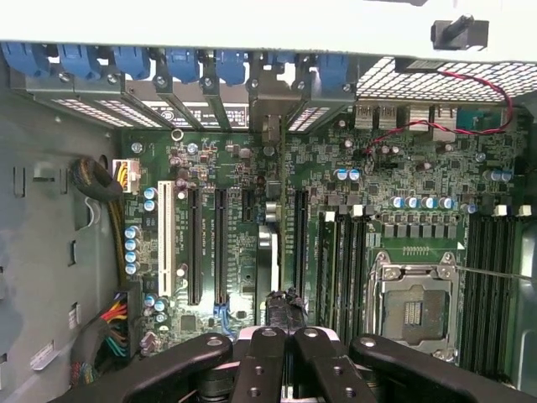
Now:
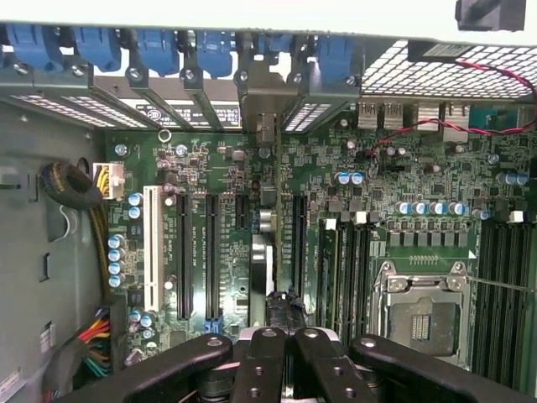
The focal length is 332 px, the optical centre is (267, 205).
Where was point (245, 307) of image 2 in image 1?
[251, 293]
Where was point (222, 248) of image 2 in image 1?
[230, 238]
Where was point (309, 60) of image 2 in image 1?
[311, 69]
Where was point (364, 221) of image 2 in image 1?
[360, 213]
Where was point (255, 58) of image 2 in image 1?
[264, 68]
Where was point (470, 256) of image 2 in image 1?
[459, 247]
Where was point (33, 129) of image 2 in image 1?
[65, 129]
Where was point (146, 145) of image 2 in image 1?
[160, 143]
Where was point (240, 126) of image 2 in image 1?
[246, 126]
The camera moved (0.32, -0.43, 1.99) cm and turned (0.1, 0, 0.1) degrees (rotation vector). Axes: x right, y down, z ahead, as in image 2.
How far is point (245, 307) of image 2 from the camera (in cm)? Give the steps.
Same point in image 1: (251, 293)
Lens distortion: small
With the camera's turn undone = (251, 293) rotated by (-0.1, 0, -0.1) degrees = (251, 294)
Shift in y = 294 - 307 = -13 px
Pixels from centre = 294 - 205 = 89 px
Depth = (focal length * move down - pixels from centre * move ahead) / shift = (332 * (-0.43) - 89 * 1.99) / (-13) = (-142.76 - 177.11) / (-13) = -319.87 / (-13) = 24.6 cm
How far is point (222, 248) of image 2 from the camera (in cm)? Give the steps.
Same point in image 1: (230, 238)
Lens distortion: small
With the camera's turn undone = (230, 238) rotated by (-0.1, 0, -0.1) degrees = (230, 239)
Shift in y = 239 - 248 = -9 px, too small to triangulate
Depth ≈ 23.9 cm
